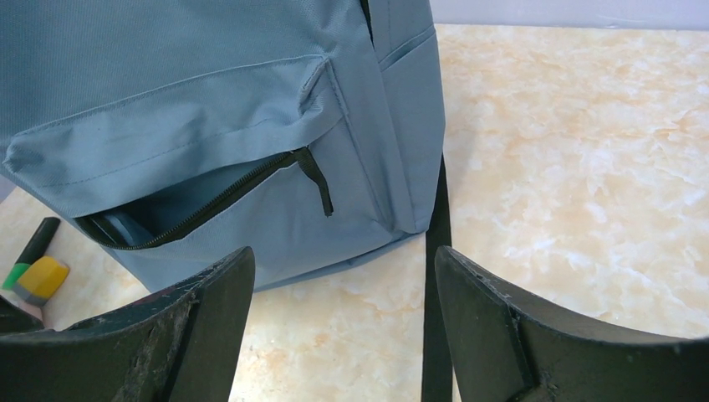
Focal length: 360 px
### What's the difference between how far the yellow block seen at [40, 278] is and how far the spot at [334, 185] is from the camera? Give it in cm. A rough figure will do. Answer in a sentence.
Along the viewing axis, the yellow block seen at [40, 278] lies beyond the spot at [334, 185] by 18 centimeters.

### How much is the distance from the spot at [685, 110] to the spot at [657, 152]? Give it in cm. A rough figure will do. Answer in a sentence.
Taking depth into account, the spot at [685, 110] and the spot at [657, 152] are 7 centimeters apart.

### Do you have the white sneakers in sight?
Nope

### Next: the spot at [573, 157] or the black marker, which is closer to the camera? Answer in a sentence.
The nearer to the camera, of the spot at [573, 157] and the black marker, is the spot at [573, 157].

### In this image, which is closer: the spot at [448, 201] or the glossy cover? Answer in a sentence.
I don't see any glossy cover in this image.

